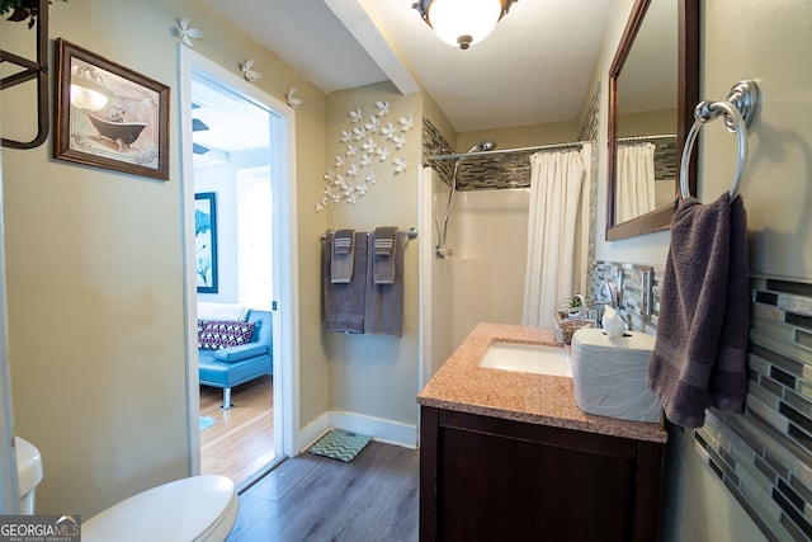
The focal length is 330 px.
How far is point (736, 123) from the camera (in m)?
0.517
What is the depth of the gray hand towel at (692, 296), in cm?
50.2
